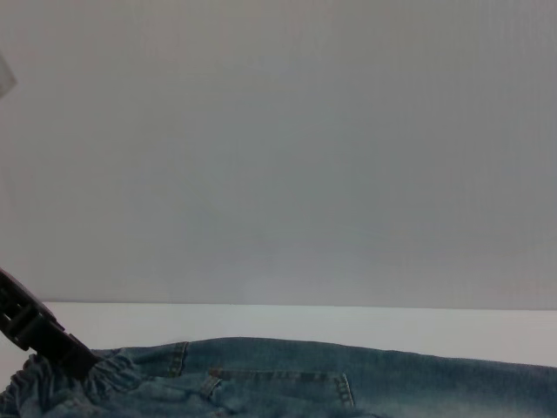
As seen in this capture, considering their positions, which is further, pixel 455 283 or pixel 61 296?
pixel 61 296

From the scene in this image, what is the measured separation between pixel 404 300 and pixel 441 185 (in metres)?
0.119

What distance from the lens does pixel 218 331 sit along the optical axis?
520 mm

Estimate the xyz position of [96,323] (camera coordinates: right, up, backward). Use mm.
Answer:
(-208, -125, -588)

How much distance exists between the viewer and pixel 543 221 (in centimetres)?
43.0

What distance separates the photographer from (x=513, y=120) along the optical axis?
1.360 ft

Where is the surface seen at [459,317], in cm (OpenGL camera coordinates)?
(15.6, -9.6, -47.4)

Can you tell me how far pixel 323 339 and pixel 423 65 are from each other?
0.813 feet

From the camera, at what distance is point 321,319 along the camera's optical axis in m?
0.512

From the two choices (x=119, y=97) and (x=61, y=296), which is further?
(x=61, y=296)

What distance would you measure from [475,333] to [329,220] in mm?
160

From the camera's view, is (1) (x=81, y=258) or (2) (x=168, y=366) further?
(1) (x=81, y=258)

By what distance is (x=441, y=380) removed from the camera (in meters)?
0.359

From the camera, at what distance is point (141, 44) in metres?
0.504

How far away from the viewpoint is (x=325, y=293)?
1.742 ft

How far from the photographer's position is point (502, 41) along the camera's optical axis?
0.400 m

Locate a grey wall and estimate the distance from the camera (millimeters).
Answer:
[278,157], 499 millimeters

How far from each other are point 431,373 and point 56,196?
0.442m

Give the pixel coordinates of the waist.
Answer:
[105,379]
